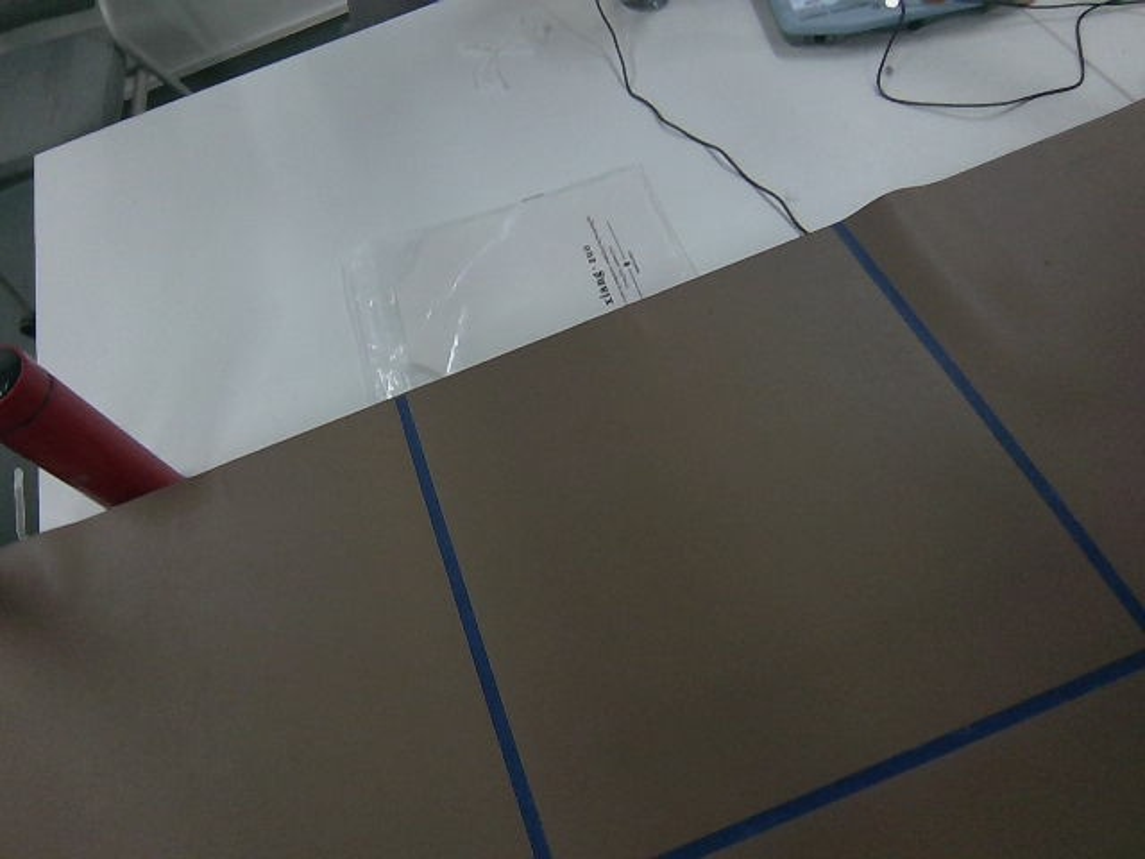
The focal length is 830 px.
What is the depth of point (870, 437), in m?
0.608
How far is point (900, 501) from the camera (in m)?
0.581
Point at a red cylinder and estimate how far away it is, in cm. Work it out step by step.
Position in the image: (72, 446)
Opposite edges: (45, 471), (94, 409)
Span in pixels = √((94 - 45)² + (471 - 409)²) = 79 px
True span ≈ 6.1 cm
Distance from the camera = focal length × true span / span in pixels = 830 × 6.1 / 79 = 64.1 cm
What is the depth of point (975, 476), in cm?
58.1
